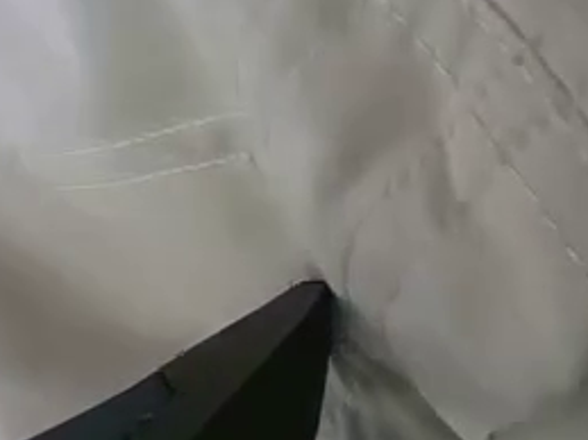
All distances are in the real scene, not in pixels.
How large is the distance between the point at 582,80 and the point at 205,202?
63mm

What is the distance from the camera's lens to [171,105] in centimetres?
11.6

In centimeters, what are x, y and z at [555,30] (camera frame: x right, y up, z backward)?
(2.7, 2.0, -7.3)

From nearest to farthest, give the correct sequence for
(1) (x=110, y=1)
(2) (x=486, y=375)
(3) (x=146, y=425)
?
(3) (x=146, y=425), (2) (x=486, y=375), (1) (x=110, y=1)

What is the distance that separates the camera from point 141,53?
0.378 ft

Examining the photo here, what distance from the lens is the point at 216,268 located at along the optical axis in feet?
0.392

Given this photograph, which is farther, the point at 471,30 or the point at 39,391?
the point at 39,391

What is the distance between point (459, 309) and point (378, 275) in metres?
0.012

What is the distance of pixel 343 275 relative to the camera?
0.099 metres

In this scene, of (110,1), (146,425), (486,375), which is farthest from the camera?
(110,1)

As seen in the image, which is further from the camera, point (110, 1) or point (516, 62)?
point (110, 1)

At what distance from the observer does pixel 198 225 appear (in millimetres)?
119

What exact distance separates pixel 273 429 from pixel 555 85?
48 mm

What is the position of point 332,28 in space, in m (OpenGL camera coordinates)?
(0.005, 0.024, -0.091)

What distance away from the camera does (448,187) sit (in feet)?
0.281

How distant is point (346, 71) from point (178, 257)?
0.048m

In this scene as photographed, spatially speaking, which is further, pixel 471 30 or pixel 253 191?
pixel 253 191

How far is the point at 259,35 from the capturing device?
99 millimetres

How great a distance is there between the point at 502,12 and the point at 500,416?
5.0 centimetres

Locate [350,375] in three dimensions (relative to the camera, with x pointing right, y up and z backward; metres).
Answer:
(0.008, -0.022, -0.106)

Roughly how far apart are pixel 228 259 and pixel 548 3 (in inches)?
2.53

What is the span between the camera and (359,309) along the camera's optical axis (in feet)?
0.329

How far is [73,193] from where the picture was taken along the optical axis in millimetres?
135
